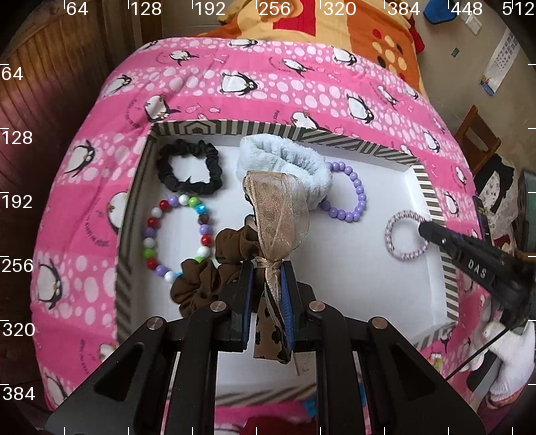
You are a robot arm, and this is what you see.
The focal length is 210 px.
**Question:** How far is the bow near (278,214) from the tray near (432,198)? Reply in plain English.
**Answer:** Roughly 232 mm in a straight line.

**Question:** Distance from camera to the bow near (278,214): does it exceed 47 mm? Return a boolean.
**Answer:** True

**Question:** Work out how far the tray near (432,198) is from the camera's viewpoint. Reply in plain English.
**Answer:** The depth is 202 mm.

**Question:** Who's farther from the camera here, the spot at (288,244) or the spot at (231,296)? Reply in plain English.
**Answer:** Probably the spot at (288,244).

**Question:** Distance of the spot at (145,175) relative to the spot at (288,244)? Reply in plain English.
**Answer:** Roughly 133 mm.

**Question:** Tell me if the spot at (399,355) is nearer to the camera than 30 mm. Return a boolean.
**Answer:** False

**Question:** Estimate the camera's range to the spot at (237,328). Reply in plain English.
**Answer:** Depth: 67 mm.

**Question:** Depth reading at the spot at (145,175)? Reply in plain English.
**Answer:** Somewhere near 152 mm.

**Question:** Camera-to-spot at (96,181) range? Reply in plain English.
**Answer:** It's 154 mm away.

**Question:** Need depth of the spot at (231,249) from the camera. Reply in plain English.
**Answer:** I'd estimate 125 mm.

